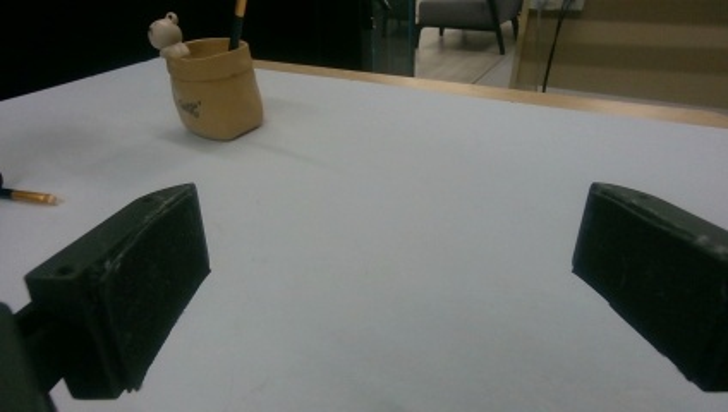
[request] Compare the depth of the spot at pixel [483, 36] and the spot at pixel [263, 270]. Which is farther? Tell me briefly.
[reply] Looks like the spot at pixel [483, 36].
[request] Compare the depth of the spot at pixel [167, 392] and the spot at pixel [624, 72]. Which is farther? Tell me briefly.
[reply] Looks like the spot at pixel [624, 72].
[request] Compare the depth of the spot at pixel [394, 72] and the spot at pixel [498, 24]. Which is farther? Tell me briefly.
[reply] Looks like the spot at pixel [498, 24].
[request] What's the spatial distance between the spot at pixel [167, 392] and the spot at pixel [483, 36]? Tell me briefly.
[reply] Approximately 4.16 metres.
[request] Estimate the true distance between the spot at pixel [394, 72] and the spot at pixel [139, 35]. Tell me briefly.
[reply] Roughly 1.21 metres in a straight line.
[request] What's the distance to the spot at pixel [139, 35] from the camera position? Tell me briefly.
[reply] It's roughly 1.21 metres from the lens.
